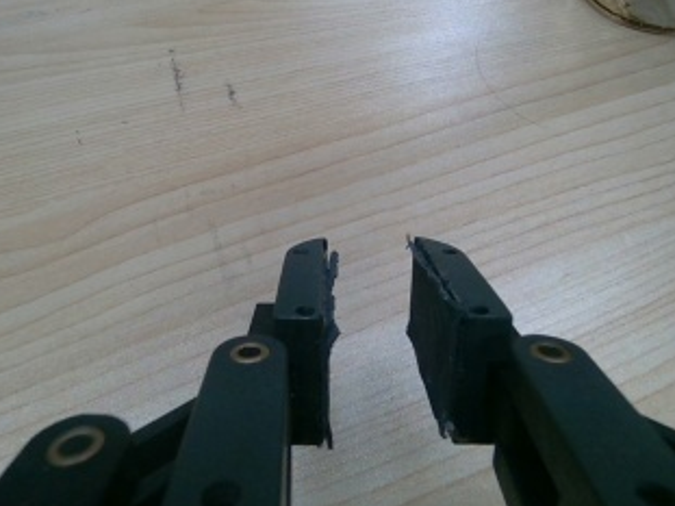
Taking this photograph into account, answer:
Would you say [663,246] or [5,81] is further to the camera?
[5,81]

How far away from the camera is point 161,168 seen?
0.174m

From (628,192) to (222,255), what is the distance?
145 millimetres

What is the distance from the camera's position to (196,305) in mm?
146

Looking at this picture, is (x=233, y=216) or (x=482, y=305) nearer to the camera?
(x=482, y=305)

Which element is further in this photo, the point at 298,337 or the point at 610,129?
the point at 610,129

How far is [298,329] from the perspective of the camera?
0.078 metres

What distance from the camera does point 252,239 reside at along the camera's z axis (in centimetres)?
15.9

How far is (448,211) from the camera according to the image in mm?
166

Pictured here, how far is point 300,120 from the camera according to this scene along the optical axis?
187 mm

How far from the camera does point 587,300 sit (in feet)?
0.491

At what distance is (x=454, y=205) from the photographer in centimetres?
16.7

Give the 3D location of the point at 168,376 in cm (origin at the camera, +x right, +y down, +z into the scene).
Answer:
(-4.9, 3.6, 13.5)

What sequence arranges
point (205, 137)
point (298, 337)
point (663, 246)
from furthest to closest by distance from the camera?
point (205, 137) > point (663, 246) > point (298, 337)

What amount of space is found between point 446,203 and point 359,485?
0.096 m

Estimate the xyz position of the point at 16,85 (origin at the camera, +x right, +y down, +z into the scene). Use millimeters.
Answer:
(-139, -72, 196)

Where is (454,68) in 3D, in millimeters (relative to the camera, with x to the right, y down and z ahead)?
(50, -80, 204)

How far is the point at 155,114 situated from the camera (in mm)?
188

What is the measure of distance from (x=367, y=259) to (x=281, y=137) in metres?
0.063

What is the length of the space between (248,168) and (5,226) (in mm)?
88

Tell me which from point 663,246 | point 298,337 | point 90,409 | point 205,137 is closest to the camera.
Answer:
point 298,337

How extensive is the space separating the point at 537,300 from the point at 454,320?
0.278 ft

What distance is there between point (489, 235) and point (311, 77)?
101 millimetres
